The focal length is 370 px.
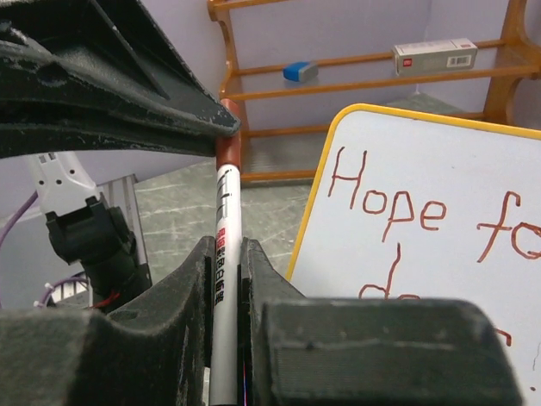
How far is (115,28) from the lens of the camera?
143 millimetres

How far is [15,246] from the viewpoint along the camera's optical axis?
62.7 cm

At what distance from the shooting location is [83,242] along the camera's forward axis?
1.398 ft

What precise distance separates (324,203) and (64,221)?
0.296 metres

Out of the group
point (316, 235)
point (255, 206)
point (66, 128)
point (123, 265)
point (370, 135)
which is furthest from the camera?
point (255, 206)

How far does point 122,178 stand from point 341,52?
0.533 m

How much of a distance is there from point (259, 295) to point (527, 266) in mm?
242

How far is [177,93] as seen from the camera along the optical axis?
0.158 m

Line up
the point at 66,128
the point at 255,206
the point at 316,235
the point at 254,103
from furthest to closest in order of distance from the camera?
the point at 254,103
the point at 255,206
the point at 316,235
the point at 66,128

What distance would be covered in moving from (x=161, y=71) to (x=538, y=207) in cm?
25.1

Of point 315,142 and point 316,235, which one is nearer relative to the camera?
point 316,235

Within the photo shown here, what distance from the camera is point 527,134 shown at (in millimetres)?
260

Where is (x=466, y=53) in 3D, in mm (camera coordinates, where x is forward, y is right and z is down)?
(579, 295, -226)

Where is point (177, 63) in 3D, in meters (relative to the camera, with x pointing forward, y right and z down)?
(0.163, -0.041, -0.062)

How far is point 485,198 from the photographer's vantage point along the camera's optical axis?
0.895 ft

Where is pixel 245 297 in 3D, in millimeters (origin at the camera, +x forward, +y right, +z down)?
(107, -7, 27)

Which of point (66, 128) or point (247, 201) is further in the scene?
point (247, 201)

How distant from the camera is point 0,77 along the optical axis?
106 mm

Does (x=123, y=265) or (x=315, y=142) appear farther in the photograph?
(x=315, y=142)

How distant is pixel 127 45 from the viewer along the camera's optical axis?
0.145 meters

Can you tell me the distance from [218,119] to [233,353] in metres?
0.099

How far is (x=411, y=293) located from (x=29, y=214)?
694mm

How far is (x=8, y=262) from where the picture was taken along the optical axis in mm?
595
